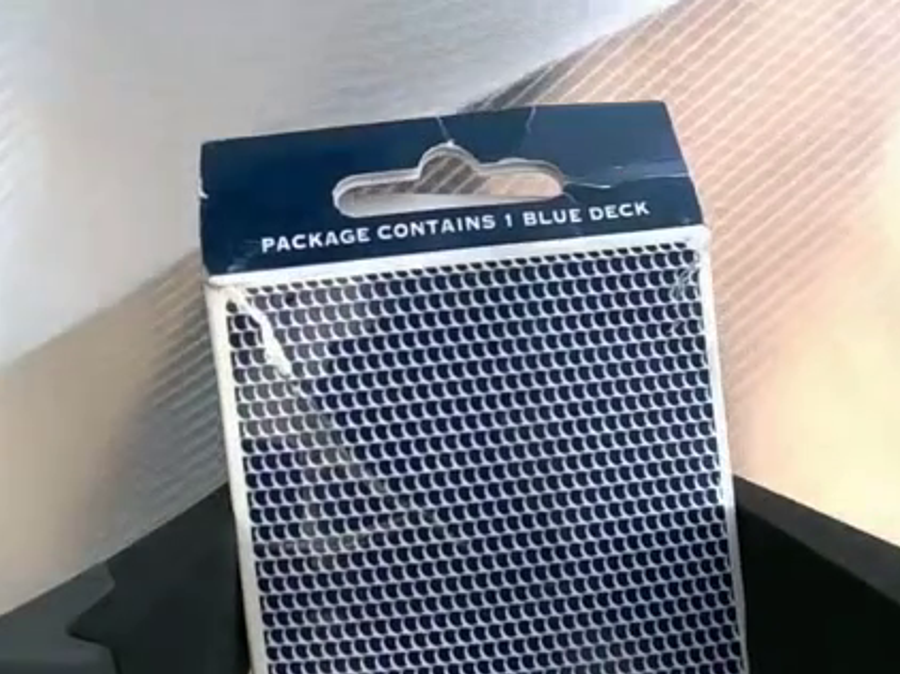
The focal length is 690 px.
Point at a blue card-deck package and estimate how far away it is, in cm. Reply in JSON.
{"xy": [474, 470], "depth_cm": 9.6}
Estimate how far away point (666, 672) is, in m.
0.094
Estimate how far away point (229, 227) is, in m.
0.096
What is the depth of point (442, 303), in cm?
9.5
